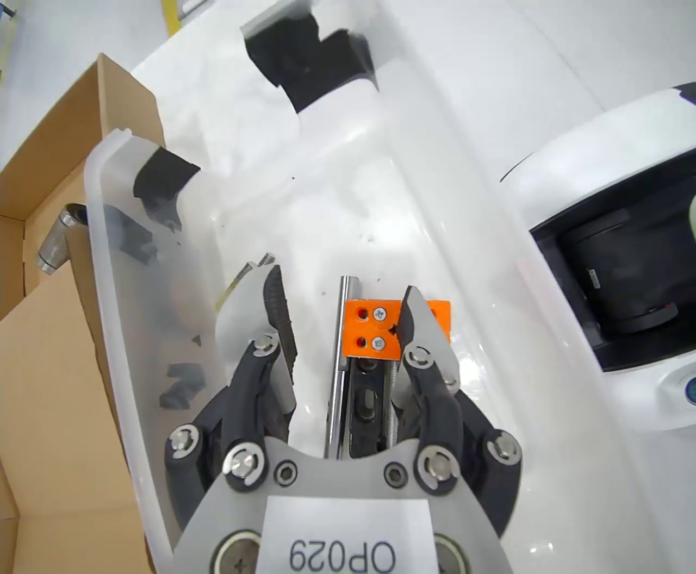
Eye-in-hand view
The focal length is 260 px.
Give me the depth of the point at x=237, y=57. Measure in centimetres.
Looks like 26.1 cm.
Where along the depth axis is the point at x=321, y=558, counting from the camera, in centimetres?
4.6 cm from the camera.
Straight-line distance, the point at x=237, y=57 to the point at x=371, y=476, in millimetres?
I'd say 373 mm.
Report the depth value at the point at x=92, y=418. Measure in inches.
Somewhere near 7.8 in.
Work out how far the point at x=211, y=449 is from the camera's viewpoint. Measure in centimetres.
Somewhere near 7.5 cm.
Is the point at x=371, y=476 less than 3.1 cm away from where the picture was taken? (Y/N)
N.
